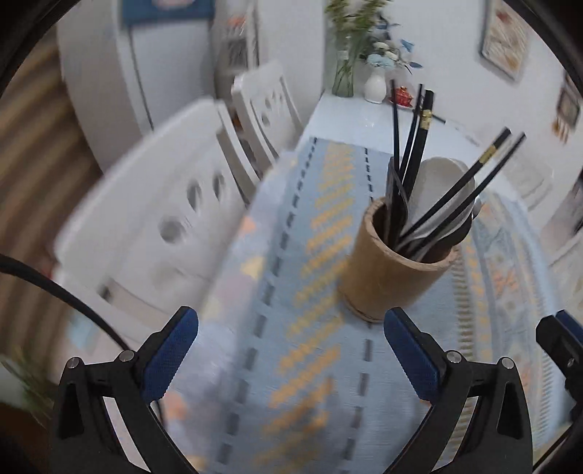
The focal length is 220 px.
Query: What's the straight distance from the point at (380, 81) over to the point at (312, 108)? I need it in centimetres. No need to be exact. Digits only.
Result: 31
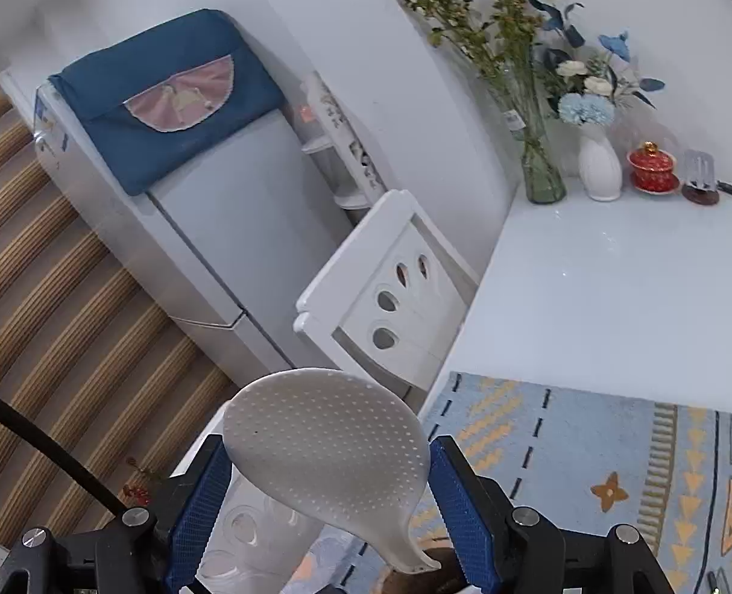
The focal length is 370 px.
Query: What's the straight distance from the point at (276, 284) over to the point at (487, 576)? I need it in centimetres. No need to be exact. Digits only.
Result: 95
